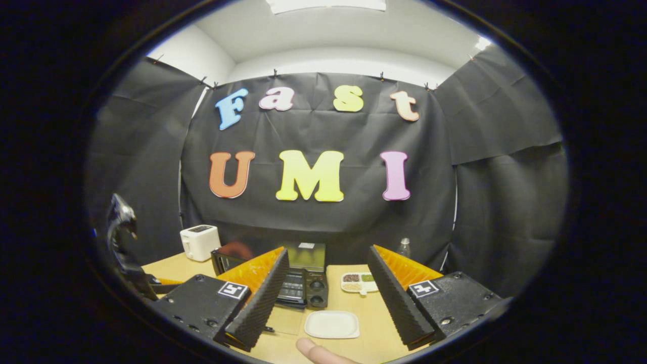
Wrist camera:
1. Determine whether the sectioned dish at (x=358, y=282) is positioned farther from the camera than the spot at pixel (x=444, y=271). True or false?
false
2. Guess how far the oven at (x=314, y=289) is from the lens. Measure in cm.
33.9
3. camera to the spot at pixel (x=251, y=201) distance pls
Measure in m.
0.827
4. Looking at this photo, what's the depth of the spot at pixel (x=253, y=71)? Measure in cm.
96.5
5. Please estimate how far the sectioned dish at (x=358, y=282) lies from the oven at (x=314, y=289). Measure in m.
0.263
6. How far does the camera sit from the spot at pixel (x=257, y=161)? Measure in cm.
86.3
